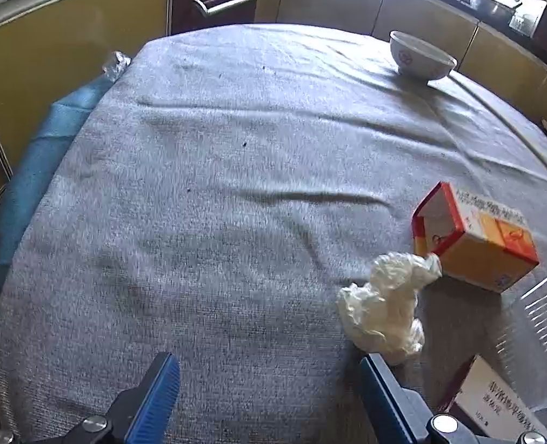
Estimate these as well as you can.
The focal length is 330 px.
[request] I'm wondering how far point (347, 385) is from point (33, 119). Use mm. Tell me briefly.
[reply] That's roughly 437mm.
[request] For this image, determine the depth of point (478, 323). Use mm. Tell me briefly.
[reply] I'd estimate 182mm.
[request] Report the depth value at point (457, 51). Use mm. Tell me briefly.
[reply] 1176mm.
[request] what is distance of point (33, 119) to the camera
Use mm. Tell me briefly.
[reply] The camera is 324mm from point (33, 119).
